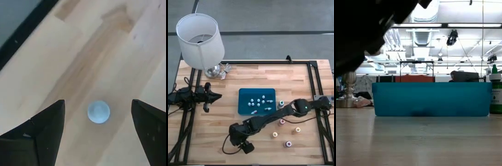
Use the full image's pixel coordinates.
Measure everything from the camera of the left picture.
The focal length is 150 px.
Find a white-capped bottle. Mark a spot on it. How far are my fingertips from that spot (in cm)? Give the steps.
Where the fingertips would meet: at (101, 108), depth ≈ 10.9 cm
White-capped bottle: at (98, 112), depth ≈ 11.1 cm
Ahead = object depth - fingertip depth = 11.1 - 10.9 = 0.2 cm
Right of the fingertips ≈ -0.2 cm
Down from the fingertips ≈ 0.3 cm
Distance = √(ahead² + right² + down²) = √(0.2² + (-0.2)² + 0.3²) = 0.4 cm
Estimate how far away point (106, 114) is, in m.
0.12
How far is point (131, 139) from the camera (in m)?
0.14
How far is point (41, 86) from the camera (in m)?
0.16
